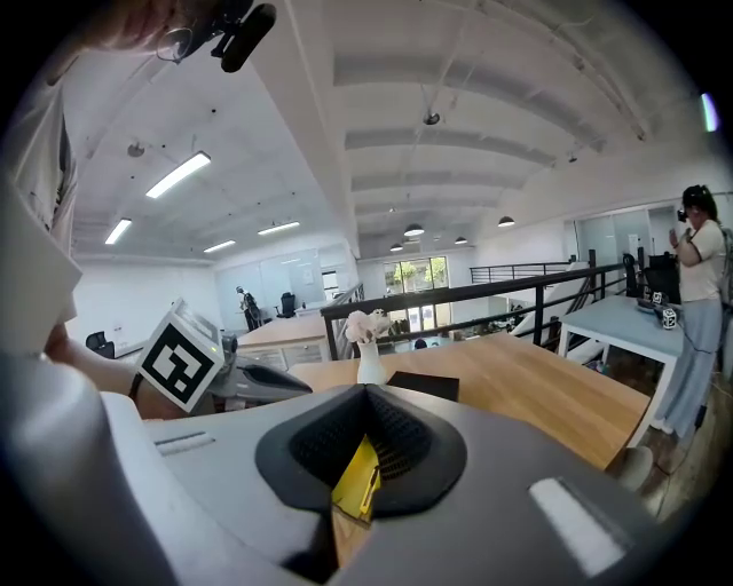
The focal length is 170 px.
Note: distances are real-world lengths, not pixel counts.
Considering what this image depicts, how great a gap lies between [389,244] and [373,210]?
1.70 meters

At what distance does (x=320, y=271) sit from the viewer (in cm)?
559.9

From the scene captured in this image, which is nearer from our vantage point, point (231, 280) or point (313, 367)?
point (313, 367)

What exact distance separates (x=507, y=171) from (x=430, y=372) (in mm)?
6086

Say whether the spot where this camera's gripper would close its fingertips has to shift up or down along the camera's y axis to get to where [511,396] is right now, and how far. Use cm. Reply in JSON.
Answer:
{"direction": "down", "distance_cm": 25.8}

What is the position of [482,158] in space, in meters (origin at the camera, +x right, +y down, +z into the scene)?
(2.816, -3.344, 3.105)

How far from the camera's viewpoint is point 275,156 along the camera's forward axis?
254.4 cm

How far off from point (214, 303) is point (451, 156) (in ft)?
28.78

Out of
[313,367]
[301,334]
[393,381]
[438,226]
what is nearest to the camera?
[393,381]

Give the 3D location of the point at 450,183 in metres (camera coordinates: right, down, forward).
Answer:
(2.308, -3.096, 4.047)

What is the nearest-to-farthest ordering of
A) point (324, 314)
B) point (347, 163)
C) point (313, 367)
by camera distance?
point (313, 367) < point (324, 314) < point (347, 163)

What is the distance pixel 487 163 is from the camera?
10.735ft

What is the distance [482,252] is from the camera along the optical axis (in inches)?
255.82

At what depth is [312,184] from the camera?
12.661ft

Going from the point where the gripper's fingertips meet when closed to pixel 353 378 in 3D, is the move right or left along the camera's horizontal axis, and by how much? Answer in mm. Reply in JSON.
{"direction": "left", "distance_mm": 53}

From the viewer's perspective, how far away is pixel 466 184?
13.296 feet

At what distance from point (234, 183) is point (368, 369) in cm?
470.9

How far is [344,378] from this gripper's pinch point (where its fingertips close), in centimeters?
68.6

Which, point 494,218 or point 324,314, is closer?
point 324,314

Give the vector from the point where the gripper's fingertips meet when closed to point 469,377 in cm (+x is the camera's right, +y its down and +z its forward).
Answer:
(38.8, 25.4, 45.4)

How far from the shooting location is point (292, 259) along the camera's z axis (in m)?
5.51

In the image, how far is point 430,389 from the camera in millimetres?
438

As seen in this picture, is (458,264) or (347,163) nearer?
(347,163)

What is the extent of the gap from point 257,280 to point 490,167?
316.60 inches

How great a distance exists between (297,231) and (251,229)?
5.730ft

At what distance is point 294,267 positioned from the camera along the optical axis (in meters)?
5.53

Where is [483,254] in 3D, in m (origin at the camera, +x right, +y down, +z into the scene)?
(4.964, -1.733, 6.481)
